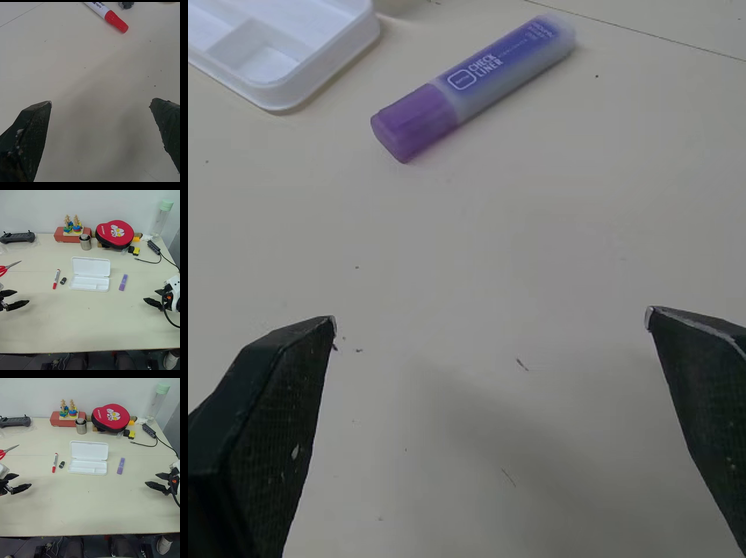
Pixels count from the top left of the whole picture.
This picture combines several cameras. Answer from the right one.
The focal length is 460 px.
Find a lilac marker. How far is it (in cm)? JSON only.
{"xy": [470, 88], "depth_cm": 21.3}
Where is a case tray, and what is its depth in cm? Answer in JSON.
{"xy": [257, 46], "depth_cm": 26.6}
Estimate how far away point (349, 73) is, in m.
0.249
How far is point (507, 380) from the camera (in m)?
0.143
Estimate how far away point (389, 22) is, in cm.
26.4
